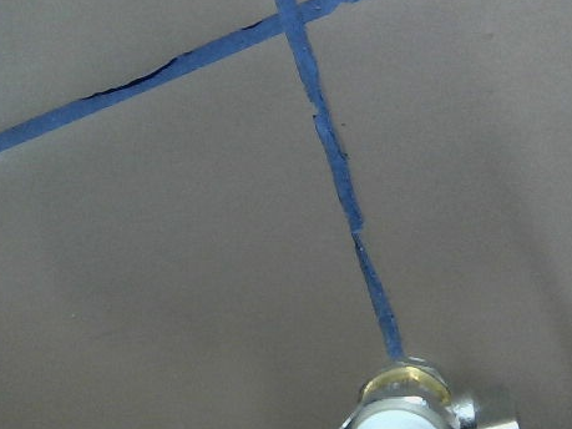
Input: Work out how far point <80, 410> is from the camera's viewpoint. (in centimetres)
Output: 30.2 centimetres.
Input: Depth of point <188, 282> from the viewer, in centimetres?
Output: I'd say 28.6 centimetres.
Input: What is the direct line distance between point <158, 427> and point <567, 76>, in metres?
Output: Roughly 0.251 metres in a straight line.
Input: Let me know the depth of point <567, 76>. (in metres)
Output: Roughly 0.239 metres from the viewpoint.
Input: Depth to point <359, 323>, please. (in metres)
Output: 0.262 metres from the camera.
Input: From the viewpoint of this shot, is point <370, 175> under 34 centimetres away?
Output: yes
